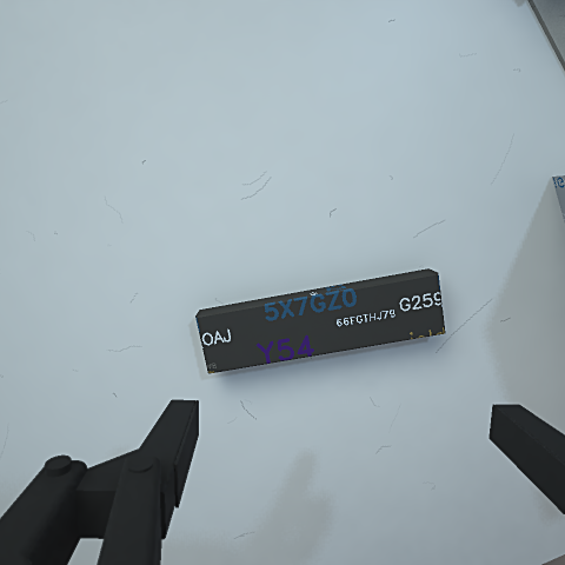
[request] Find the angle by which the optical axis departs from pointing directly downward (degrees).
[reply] 11 deg
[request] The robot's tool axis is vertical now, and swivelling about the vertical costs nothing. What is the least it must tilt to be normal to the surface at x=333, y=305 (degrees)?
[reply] 0 deg
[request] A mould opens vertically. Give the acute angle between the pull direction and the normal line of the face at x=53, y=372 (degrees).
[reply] 0 deg
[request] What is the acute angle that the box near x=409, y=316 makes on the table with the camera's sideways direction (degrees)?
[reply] 10 deg
